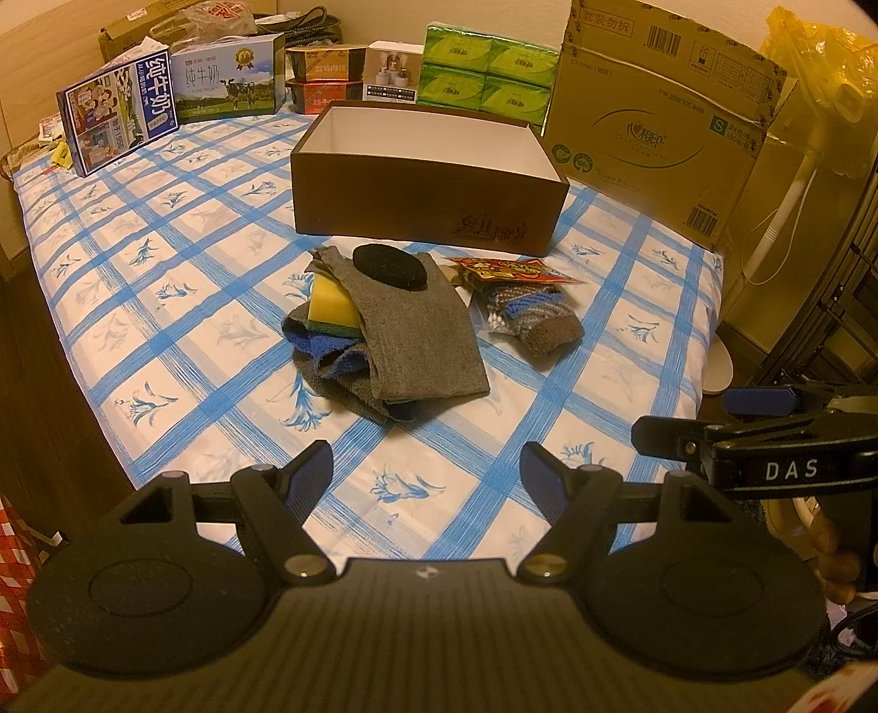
Scanned at equal distance, which of the yellow sponge or the box @ x=376, y=169 would fill fewer pixels of a time-of-flight sensor's image?
the yellow sponge
If only a small patch of counter is free, is the box @ x=376, y=169 the better one to put there rather than the yellow sponge?
no
To centre the blue-checked white cloth @ x=172, y=261, which direction would be counterproductive to pan, right or left?
right
